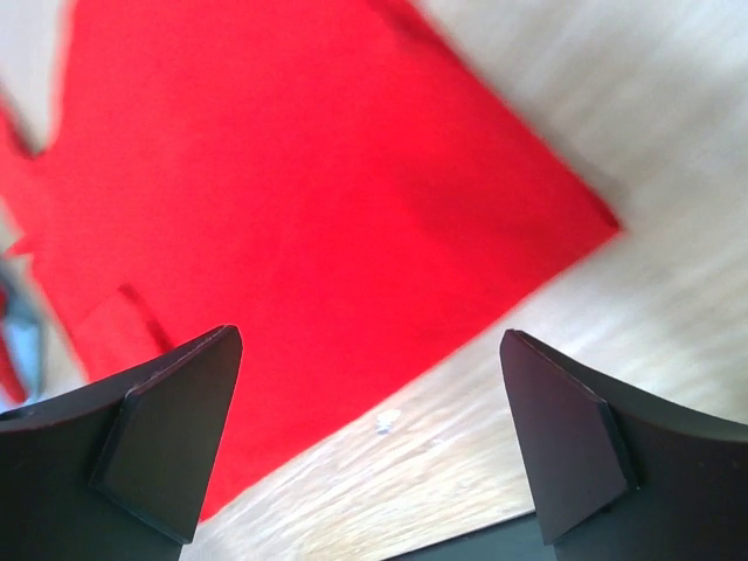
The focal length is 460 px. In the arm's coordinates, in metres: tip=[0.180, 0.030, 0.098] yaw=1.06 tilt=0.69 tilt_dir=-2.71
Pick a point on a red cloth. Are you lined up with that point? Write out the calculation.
Red cloth: at (292, 172)
Going straight down, the gripper lands at: (476, 243)
Error right in the picture ≈ -0.114 m
Error up in the picture ≈ 0.016 m
Picture right, in the arm's axes = (cos(yaw), sin(yaw)) = (cos(1.06), sin(1.06)) = (0.489, 0.872)
Picture up, in the arm's axes = (-sin(yaw), cos(yaw)) = (-0.872, 0.489)
Move = error right × picture right + error up × picture up = -0.114 × (0.489, 0.872) + 0.016 × (-0.872, 0.489) = (-0.070, -0.092) m
New position = tip + move = (0.180, 0.030) + (-0.070, -0.092) = (0.110, -0.062) m
Length of the move = √((-0.070)² + (-0.092)²) = 0.116 m
Lined up (within 0.02 m)? 0.116 ≥ 0.02, so no
